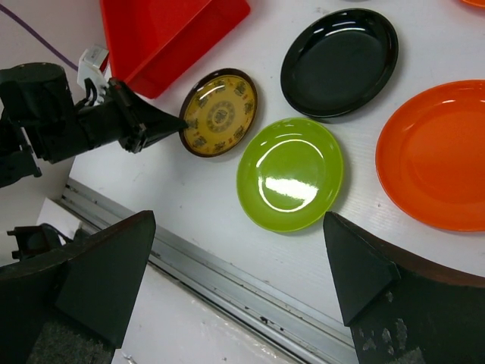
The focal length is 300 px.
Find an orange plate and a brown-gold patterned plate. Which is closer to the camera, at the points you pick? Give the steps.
Orange plate: pixel (430, 153), depth ≈ 30.9 cm
Brown-gold patterned plate: pixel (220, 108), depth ≈ 48.7 cm
Depths: 30.9 < 48.7
Answer: orange plate
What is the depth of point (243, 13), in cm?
49.6
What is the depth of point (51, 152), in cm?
37.0
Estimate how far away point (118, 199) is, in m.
0.595
